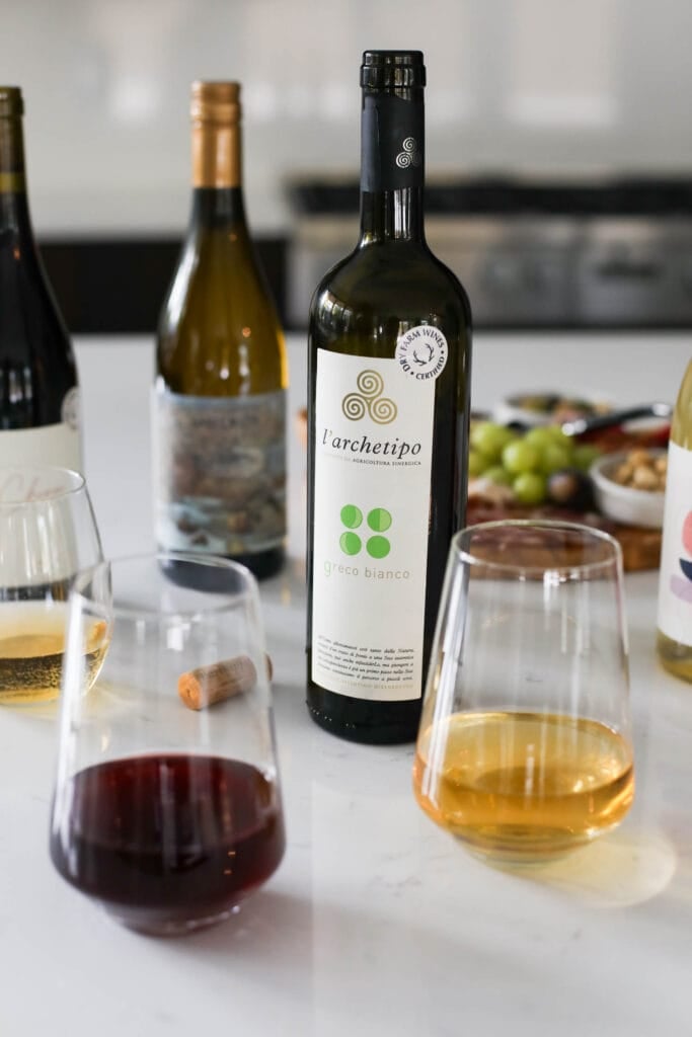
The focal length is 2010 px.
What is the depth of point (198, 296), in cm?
130.2
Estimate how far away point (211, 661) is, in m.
0.784
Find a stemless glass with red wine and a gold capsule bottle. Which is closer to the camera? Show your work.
Stemless glass with red wine: pixel (168, 746), depth: about 78.7 cm
Gold capsule bottle: pixel (220, 369), depth: about 129.4 cm
Compare the depths: 78.7 < 129.4
Closer: stemless glass with red wine
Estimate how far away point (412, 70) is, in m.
0.910
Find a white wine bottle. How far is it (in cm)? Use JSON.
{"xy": [385, 429], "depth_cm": 93.8}
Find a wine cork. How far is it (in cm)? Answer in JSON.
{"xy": [219, 682], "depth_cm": 78.3}
